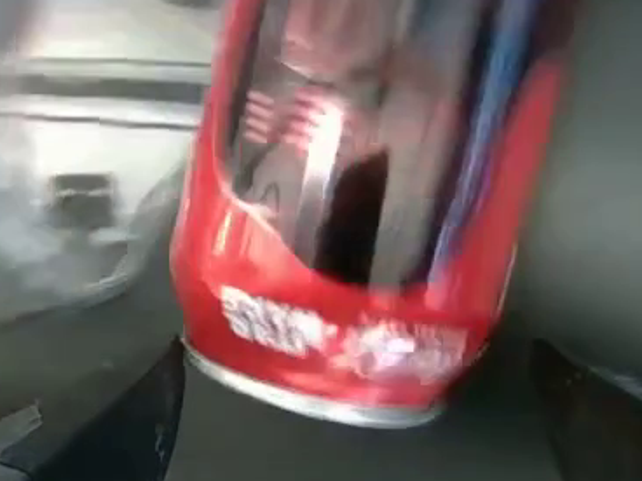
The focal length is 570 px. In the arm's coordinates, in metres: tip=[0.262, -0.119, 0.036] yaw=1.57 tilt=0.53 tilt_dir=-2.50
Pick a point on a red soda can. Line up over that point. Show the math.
Red soda can: pixel (346, 210)
Going straight down, the gripper lands at: (357, 363)
Gap right in the image ≈ 0.003 m
Gap up in the image ≈ 0.026 m
Image right, in the arm's axes = (cos(yaw), sin(yaw)) = (cos(1.57), sin(1.57)) = (0.001, 1.000)
Image up, in the arm's axes = (-sin(yaw), cos(yaw)) = (-1.000, 0.001)
Move = gap right × image right + gap up × image up = 0.003 × (0.001, 1.000) + 0.026 × (-1.000, 0.001) = (-0.026, 0.003) m
Goal = tip + move = (0.262, -0.119) + (-0.026, 0.003) = (0.236, -0.116) m
Length of the move = √((-0.026)² + 0.003²) = 0.026 m
Lined up before moving (within 0.02 m)? 0.026 ≥ 0.02, so no
